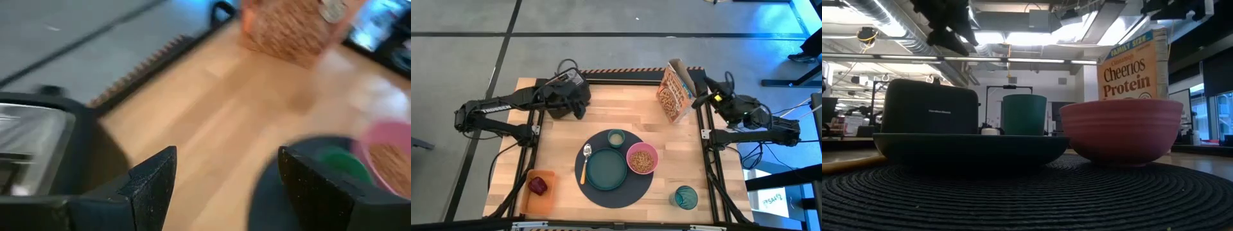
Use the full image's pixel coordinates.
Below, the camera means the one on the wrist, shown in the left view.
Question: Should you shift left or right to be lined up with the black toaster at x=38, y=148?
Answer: Left

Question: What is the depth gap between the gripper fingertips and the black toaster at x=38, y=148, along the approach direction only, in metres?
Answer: 0.049 metres

